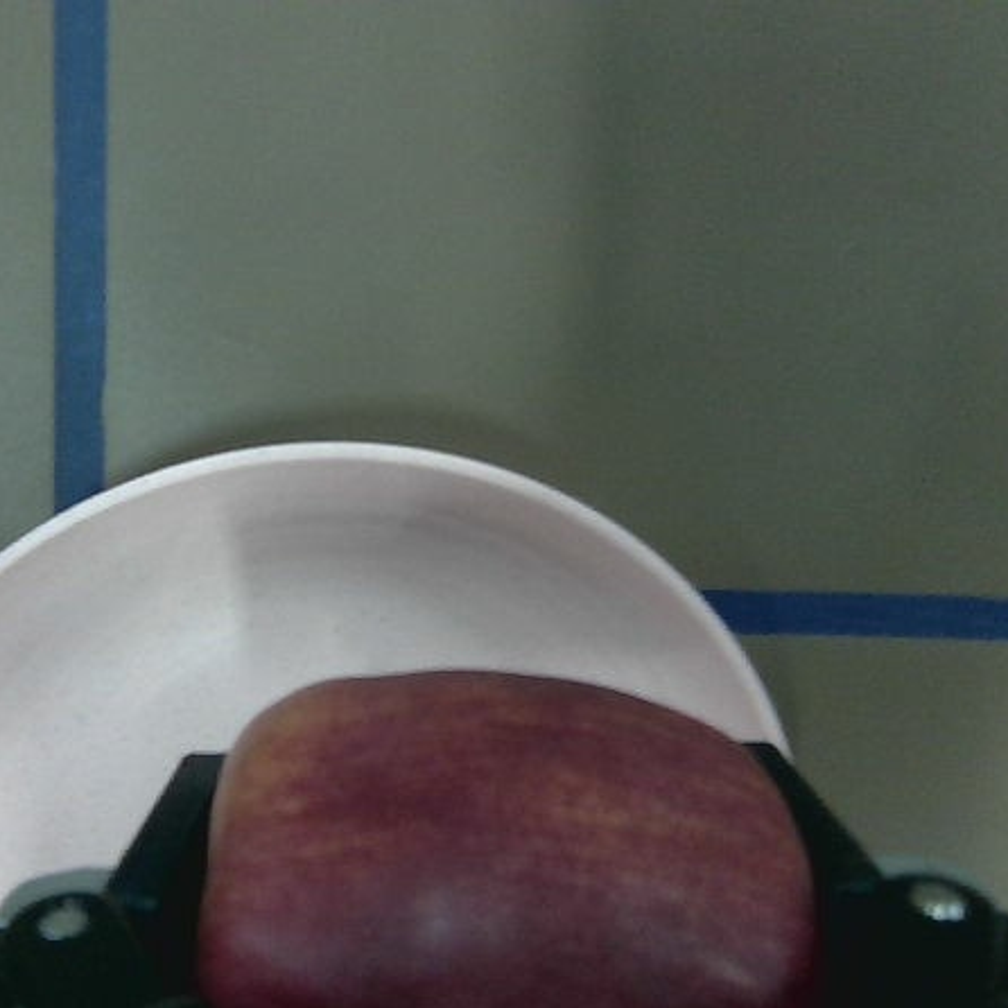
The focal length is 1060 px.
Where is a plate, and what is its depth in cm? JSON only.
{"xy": [116, 645], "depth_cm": 21.5}
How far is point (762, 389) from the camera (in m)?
0.224
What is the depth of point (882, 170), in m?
0.217
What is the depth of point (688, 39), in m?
0.208
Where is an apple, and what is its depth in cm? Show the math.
Position in the image: (498, 880)
Edge pixels: (206, 878), (810, 878)
Span in the image = 810 - 206 = 604 px
True span ~ 6.4 cm
Depth = focal length * true span / span in the image = 1060 * 6.4 / 604 = 11.2 cm
